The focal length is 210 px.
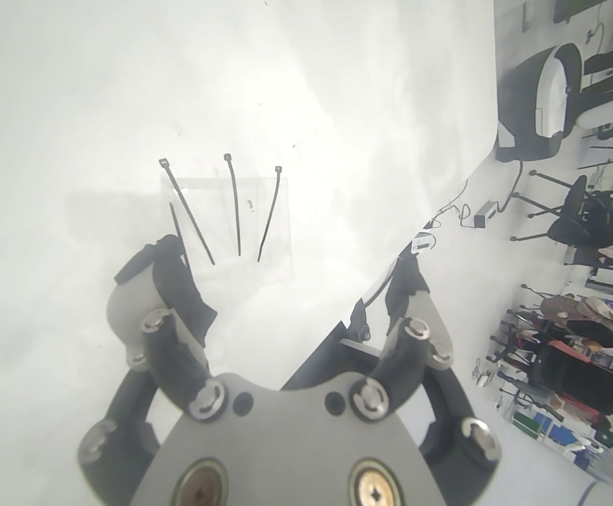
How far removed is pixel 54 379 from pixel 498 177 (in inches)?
110.57

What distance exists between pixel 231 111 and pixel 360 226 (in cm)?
20.3

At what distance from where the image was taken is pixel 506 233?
2.276 meters

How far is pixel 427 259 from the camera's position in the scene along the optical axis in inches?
64.88

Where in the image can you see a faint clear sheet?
[283, 226]

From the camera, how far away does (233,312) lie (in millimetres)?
227

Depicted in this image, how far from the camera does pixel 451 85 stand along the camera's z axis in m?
0.333

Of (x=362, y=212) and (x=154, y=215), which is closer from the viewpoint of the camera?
(x=154, y=215)

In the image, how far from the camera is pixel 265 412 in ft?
0.185

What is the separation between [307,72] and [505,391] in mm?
4681

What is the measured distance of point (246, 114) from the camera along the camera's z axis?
19.6cm

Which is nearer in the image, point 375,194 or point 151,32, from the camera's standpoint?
point 151,32

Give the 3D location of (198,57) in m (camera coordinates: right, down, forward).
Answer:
(-0.077, -0.155, 0.170)

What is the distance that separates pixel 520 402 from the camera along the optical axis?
9.857ft

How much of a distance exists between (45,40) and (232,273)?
0.644 feet

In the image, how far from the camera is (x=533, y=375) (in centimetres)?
256.2

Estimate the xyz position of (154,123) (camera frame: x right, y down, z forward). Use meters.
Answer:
(-0.108, -0.098, 0.165)

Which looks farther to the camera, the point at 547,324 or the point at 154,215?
the point at 547,324
